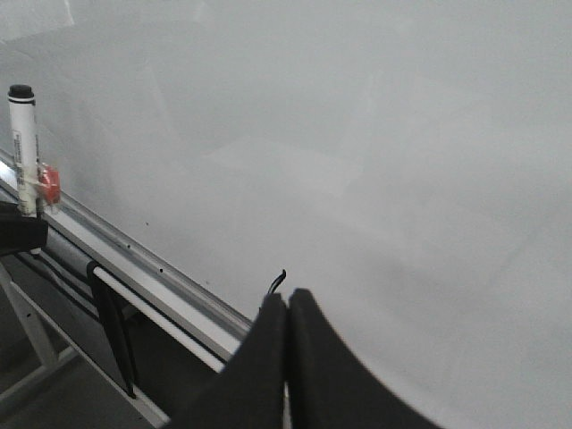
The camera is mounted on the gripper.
Operator: Which side should I shove the whiteboard located at x=374, y=149 from, left or right, so it slides out of the frame across the closer side edge?
Robot: left
Operator: If someone blew on the whiteboard located at x=374, y=149 from the side facing the middle of the photo, which way would it drift in the image, right or left?
Robot: right
